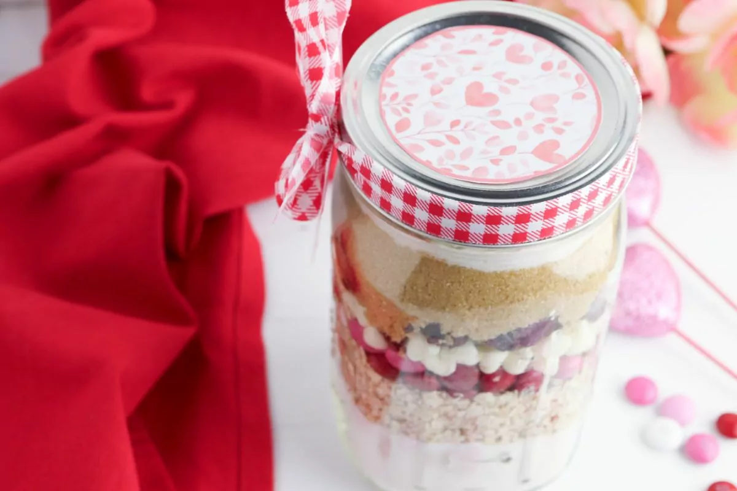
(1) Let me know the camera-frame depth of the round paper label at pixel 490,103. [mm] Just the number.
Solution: 398
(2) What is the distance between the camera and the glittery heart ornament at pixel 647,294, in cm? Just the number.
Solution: 50.3
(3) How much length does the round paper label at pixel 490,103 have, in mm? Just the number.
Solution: 68
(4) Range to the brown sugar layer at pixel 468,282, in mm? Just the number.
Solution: 391
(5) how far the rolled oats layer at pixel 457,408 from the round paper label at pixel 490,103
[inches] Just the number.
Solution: 3.9
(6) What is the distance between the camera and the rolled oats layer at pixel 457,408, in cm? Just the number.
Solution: 42.0
